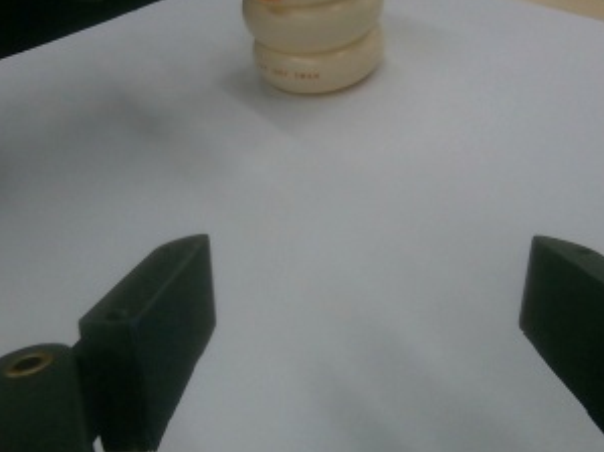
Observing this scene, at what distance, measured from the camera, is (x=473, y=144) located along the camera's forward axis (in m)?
0.270

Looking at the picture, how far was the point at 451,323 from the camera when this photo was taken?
0.193 meters

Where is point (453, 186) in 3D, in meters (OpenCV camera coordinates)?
(0.088, -0.023, 0.249)

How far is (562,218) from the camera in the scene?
222mm

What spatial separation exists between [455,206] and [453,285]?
0.171 feet

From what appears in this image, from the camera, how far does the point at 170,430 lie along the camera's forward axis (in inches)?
7.13

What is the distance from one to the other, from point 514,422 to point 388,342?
57mm

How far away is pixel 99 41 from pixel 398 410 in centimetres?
44.4

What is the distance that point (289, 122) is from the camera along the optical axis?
1.027 ft

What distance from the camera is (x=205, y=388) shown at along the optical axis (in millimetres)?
191

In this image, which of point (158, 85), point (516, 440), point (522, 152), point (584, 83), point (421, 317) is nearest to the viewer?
point (516, 440)

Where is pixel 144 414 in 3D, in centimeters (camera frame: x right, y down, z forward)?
(-2.4, 2.9, 6.9)

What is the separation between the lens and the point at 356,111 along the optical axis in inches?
12.19

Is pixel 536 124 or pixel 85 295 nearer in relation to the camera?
pixel 85 295

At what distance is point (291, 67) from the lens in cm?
31.4

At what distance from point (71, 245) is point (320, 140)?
16.4cm

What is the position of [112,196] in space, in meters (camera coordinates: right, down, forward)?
(-0.120, -0.019, 0.285)

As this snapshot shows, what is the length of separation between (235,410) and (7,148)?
282mm

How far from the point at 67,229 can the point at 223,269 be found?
0.108 meters

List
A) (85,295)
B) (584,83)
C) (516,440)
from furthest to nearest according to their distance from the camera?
1. (584,83)
2. (85,295)
3. (516,440)

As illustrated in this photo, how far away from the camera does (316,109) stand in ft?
1.042

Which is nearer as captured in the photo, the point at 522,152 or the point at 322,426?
the point at 322,426

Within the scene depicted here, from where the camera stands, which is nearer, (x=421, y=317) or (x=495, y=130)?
(x=421, y=317)
